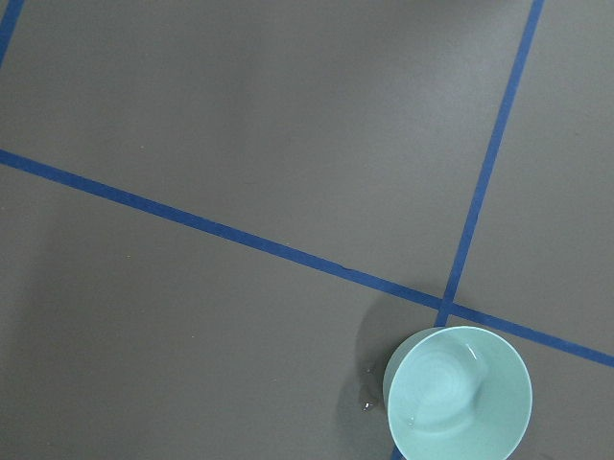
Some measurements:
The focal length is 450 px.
Depth ordering question: the point at (593, 333) in front of the point at (141, 426) relative to the camera?
a: Yes
b: No
Answer: b
What's the distance to the point at (391, 62) from the camera position?
a: 15.4cm
b: 37.6cm
c: 9.8cm
d: 24.0cm
Answer: b
Find the depth of the point at (528, 388).
a: 165.8cm
b: 58.8cm
c: 35.0cm
d: 98.7cm
Answer: c
What is the depth value of the point at (139, 271)?
a: 76.1cm
b: 360.7cm
c: 165.7cm
d: 35.0cm
Answer: d
Camera-to-point at (363, 166) range?
a: 19.9cm
b: 37.4cm
Answer: b
At what distance from the camera does the point at (550, 87) appear?
a: 67.5cm
b: 114.8cm
c: 195.2cm
d: 39.7cm
Answer: d
Can you estimate how far the point at (363, 166) is from the point at (139, 271)?
a: 20.0cm
b: 31.0cm
Answer: a
